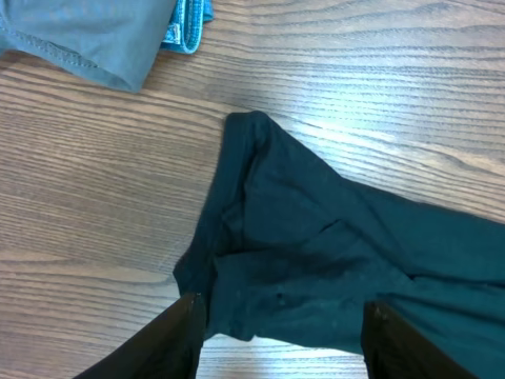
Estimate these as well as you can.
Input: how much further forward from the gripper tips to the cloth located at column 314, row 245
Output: approx. 184 mm
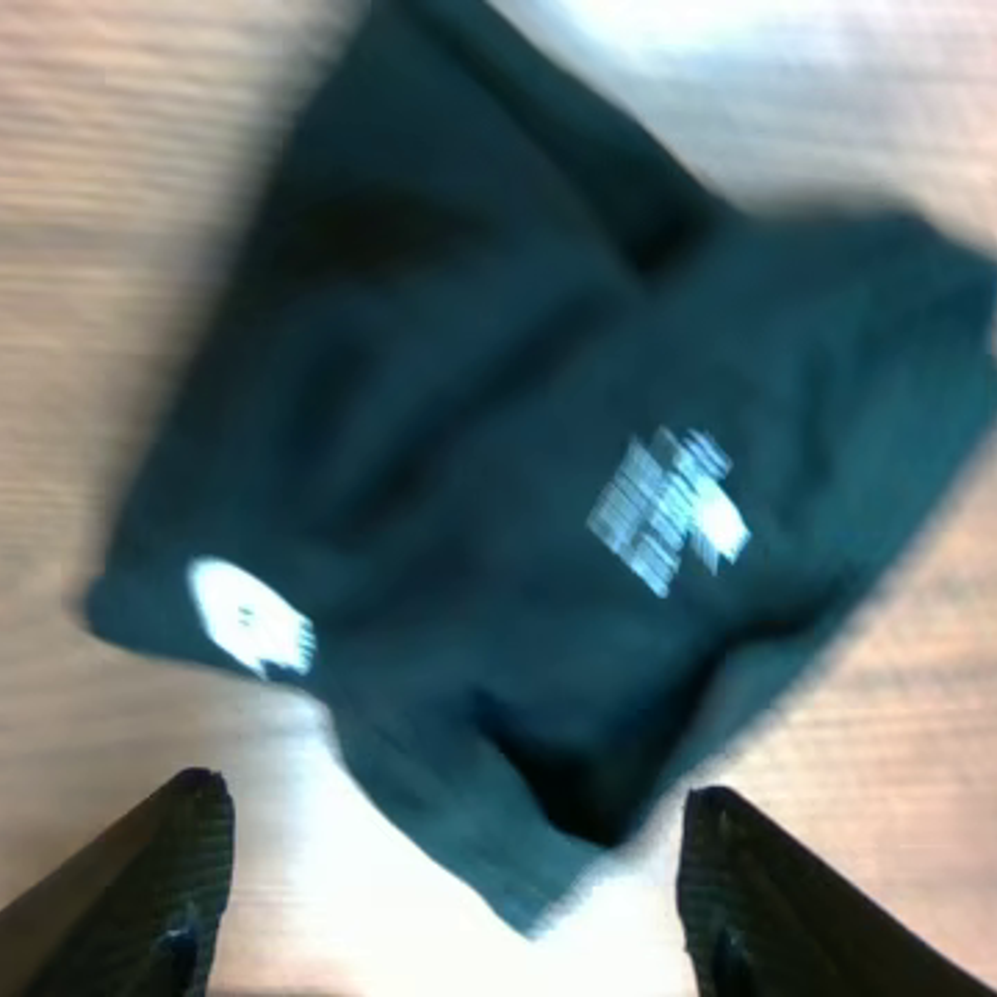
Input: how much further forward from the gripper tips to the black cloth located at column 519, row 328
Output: approx. 94 mm
